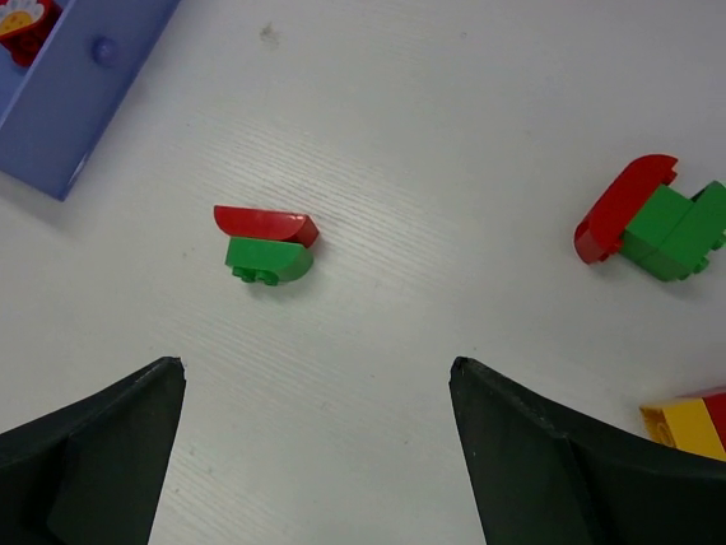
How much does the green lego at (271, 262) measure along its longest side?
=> Around 5.2 cm
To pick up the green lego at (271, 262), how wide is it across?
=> Around 2.7 cm
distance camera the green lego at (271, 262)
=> Around 30.4 cm
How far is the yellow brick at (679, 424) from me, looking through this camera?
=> Around 24.1 cm
